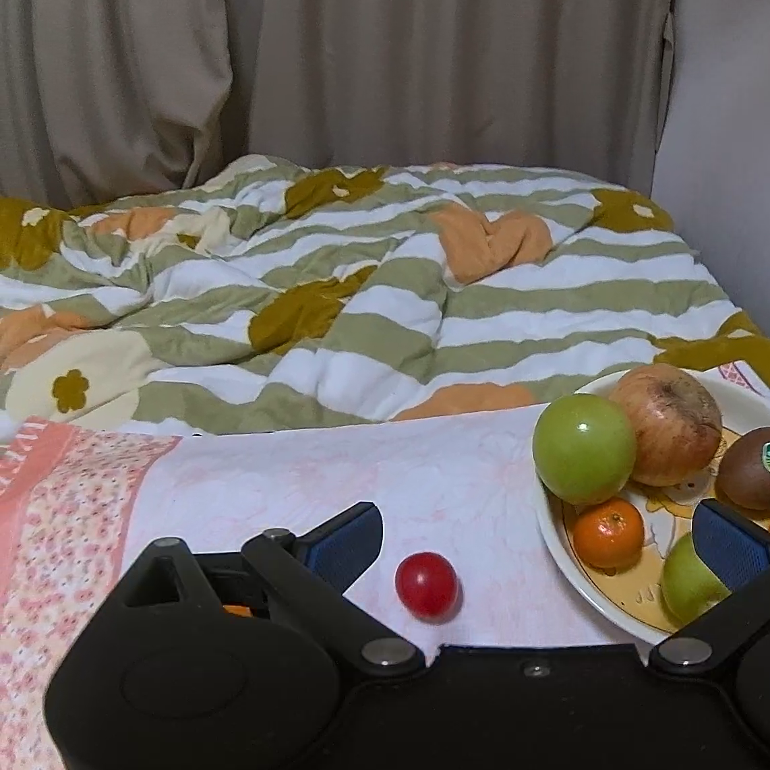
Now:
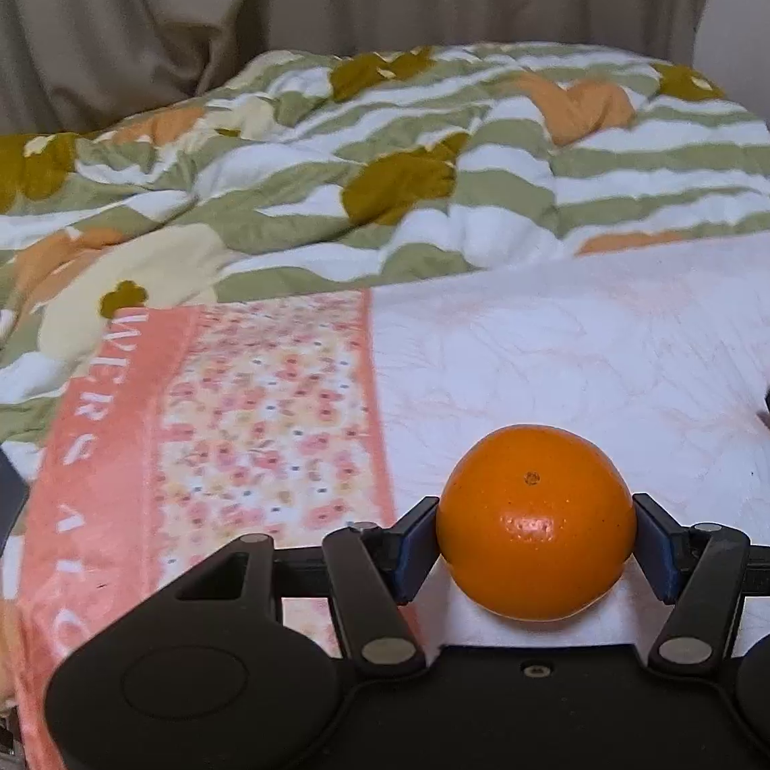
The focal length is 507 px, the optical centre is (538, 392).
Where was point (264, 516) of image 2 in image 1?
[58, 586]
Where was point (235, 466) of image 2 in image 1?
[53, 550]
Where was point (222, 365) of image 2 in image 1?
[64, 481]
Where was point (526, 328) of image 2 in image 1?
[227, 498]
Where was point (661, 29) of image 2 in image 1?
[624, 150]
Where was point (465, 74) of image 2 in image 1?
[405, 200]
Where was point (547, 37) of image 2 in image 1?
[506, 158]
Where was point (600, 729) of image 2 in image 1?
on the gripper
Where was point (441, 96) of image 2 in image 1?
[376, 223]
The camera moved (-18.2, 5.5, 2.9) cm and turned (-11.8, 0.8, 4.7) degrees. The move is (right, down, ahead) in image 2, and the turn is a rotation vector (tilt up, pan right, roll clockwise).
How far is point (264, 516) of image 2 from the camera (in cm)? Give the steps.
Same point in image 1: (58, 586)
Lens distortion: too large to triangulate
Estimated depth ≈ 17.4 cm
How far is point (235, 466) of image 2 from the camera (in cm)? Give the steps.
Same point in image 1: (53, 550)
Lens distortion: too large to triangulate
Estimated depth ≈ 18.5 cm
